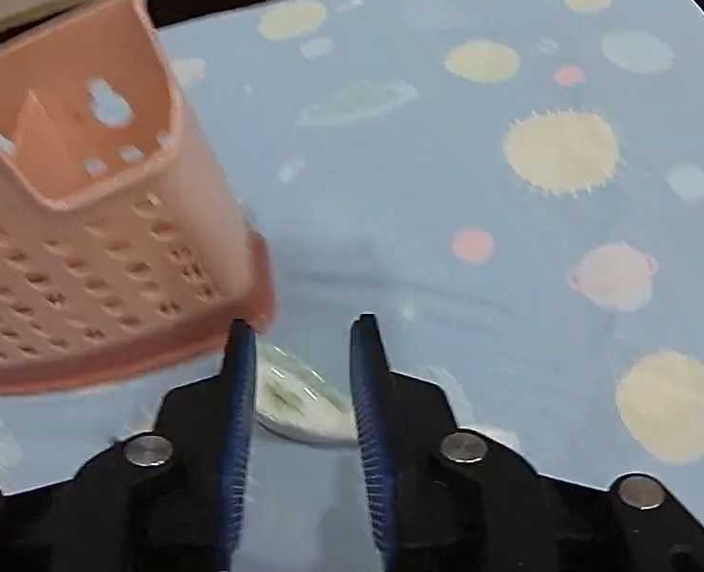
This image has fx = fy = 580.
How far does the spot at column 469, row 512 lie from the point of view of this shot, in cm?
7.4
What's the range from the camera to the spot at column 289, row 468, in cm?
22.7
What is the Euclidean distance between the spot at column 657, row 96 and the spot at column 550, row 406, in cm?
19.8
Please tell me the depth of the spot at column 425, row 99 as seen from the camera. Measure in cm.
33.1
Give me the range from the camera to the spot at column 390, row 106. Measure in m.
0.334
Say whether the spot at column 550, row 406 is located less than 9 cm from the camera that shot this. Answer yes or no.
no
